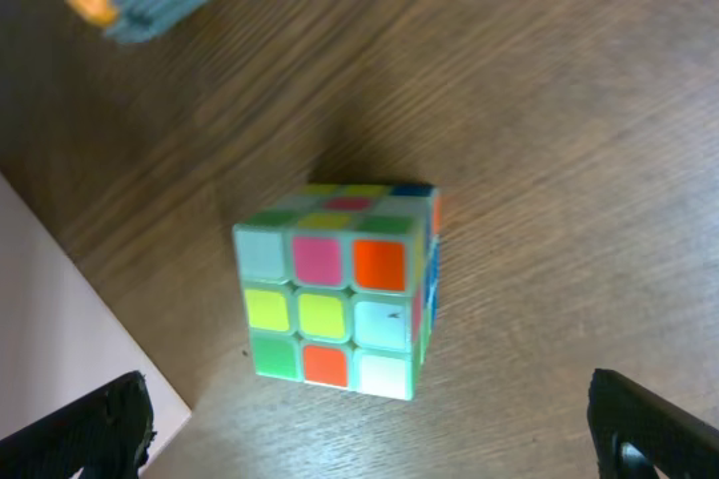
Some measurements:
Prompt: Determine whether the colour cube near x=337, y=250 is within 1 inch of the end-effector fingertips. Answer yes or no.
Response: No

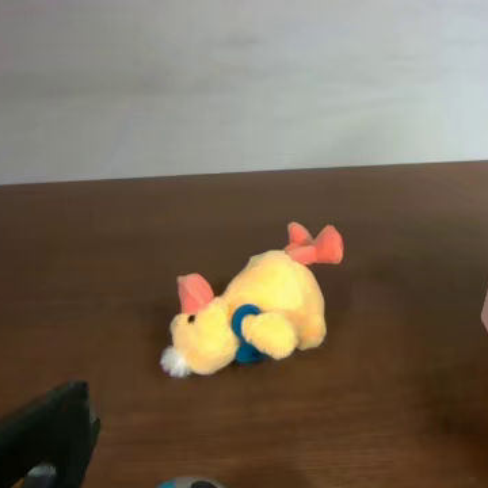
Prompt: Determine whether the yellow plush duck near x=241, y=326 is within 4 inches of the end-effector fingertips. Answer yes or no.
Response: No

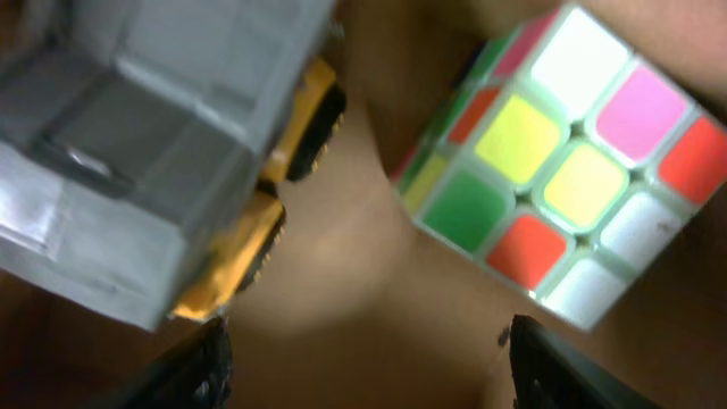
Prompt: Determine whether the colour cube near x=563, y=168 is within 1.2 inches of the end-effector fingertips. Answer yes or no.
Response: No

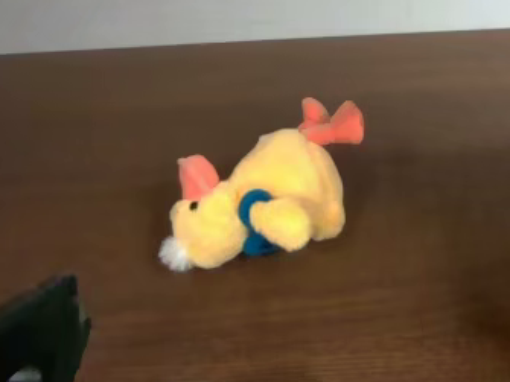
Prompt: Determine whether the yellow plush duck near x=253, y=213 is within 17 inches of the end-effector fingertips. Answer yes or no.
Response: Yes

